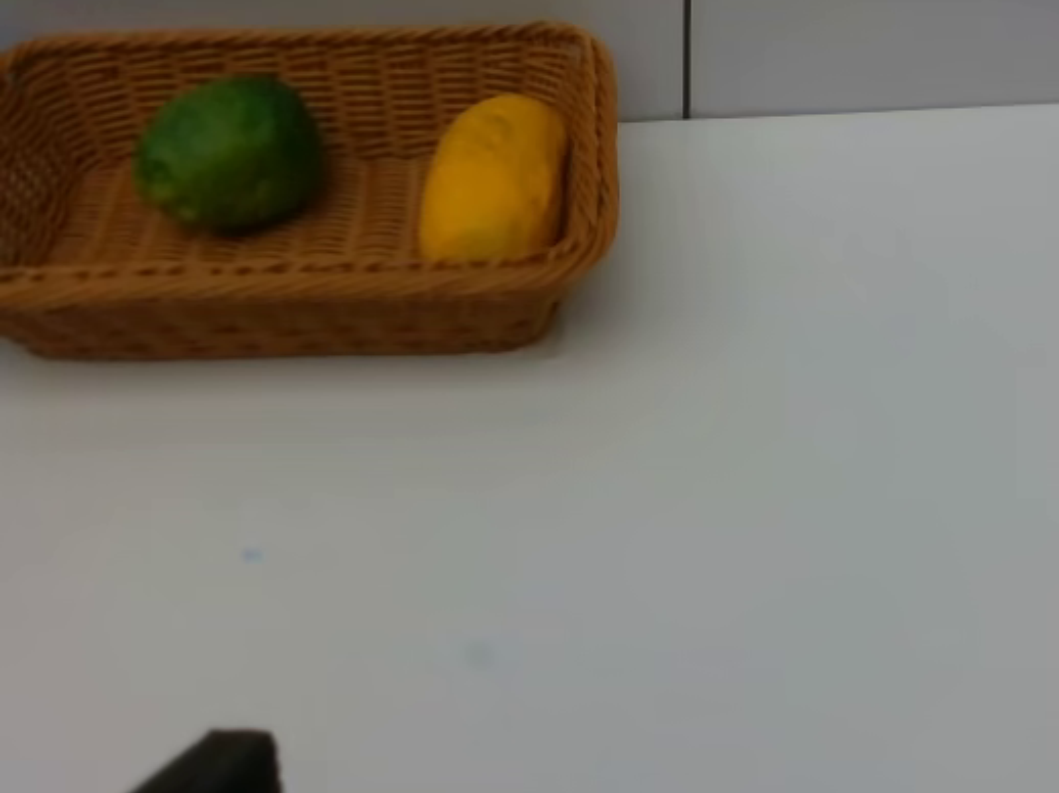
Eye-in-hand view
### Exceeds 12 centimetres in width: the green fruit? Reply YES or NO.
NO

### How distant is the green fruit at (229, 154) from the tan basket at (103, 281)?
9.7 centimetres

